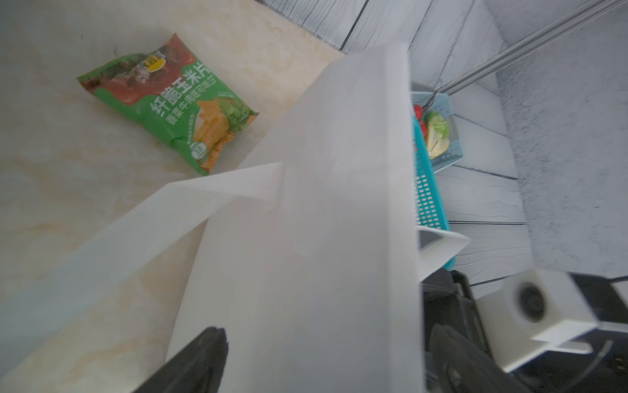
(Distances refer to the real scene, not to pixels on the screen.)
How far would I have to move to get from pixel (x=528, y=256) to pixel (x=487, y=129) in a straight line?
Answer:
387 millimetres
How far from the camera would you say pixel (x=487, y=129) is?
Answer:
701 millimetres
Pixel (x=160, y=18) and pixel (x=111, y=335): distance?
Answer:
374 millimetres
